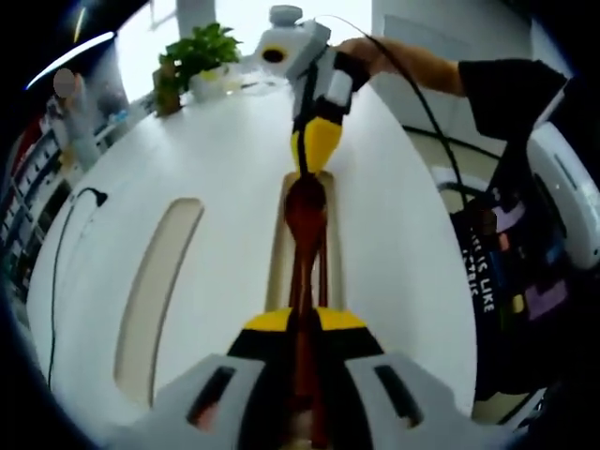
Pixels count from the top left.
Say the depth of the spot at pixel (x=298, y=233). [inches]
6.2

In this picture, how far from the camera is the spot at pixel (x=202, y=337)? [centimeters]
11.6

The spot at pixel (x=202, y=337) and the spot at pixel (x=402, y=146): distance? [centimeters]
35.5

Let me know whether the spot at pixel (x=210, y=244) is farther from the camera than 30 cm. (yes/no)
no

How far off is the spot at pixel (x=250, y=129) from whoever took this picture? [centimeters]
33.6

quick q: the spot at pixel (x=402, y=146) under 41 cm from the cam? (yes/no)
yes

